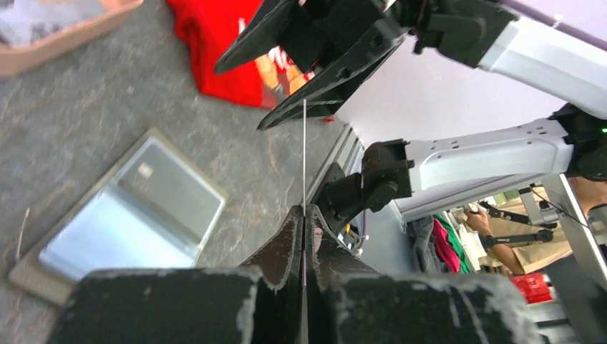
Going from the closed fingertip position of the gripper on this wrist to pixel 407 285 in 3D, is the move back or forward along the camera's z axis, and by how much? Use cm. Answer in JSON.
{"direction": "back", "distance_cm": 11.7}

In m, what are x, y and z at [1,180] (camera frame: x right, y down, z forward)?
(-0.191, 0.005, 0.191)

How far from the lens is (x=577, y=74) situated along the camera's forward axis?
31.9cm

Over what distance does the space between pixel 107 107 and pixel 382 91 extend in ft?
1.952

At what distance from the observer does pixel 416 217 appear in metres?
0.818

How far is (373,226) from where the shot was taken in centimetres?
64.7

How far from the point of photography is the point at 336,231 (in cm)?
50.3

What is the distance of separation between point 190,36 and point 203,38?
2.3 centimetres

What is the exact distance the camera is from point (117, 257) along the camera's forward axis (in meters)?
0.217

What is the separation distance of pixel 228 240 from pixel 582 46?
40.9cm

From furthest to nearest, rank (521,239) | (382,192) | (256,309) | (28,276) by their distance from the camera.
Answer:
(521,239)
(382,192)
(28,276)
(256,309)

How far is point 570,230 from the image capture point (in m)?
0.851

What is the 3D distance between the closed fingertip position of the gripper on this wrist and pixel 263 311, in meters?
0.111

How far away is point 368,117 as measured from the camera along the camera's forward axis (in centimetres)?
76.5

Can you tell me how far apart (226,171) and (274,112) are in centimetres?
13.9

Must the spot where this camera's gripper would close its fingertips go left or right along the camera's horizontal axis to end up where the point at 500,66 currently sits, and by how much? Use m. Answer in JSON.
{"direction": "right", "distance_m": 0.202}

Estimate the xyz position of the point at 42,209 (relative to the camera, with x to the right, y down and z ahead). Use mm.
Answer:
(-175, 24, 202)

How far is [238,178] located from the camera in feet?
1.207

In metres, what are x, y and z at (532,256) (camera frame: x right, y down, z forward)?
(0.962, 0.356, 1.313)

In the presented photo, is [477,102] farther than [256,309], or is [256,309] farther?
[477,102]

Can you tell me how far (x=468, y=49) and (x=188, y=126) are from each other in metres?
0.297

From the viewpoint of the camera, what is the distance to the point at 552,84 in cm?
33.0

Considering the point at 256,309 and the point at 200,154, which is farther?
the point at 200,154

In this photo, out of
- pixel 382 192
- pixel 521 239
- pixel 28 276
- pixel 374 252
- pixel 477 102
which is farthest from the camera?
pixel 521 239

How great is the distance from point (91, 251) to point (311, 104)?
19.6cm

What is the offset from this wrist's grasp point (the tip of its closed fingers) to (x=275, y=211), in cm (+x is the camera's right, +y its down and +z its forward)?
(-4.0, 3.1, 25.5)

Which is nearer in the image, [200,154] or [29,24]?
[29,24]
